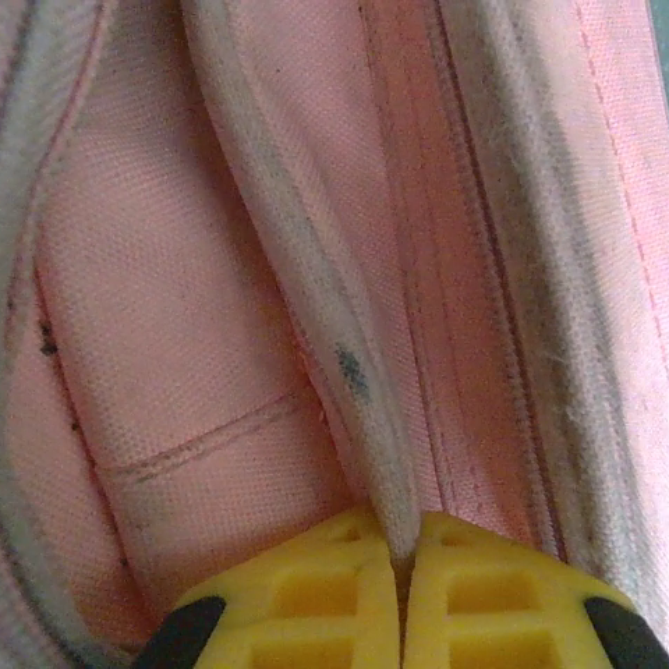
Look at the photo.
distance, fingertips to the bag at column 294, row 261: 5.2 centimeters
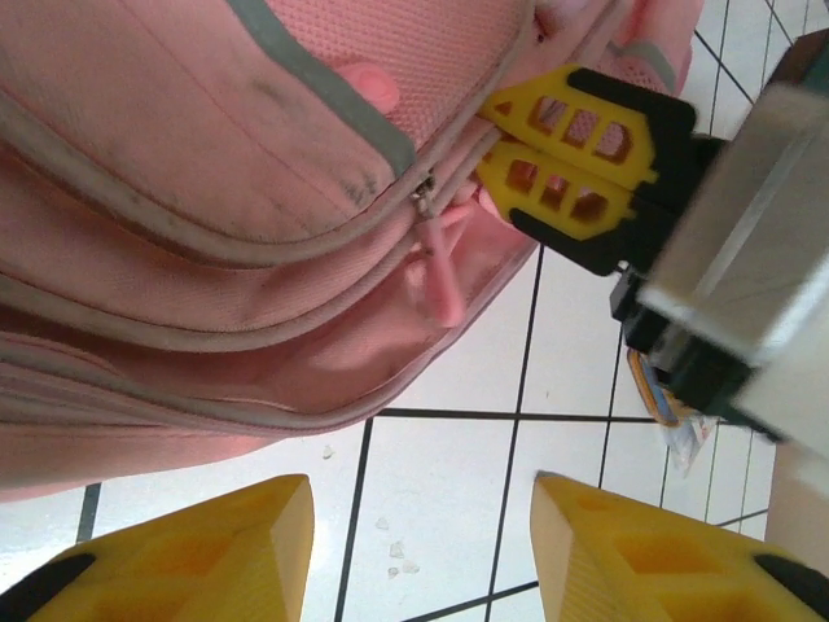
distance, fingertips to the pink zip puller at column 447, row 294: 6.8 centimeters
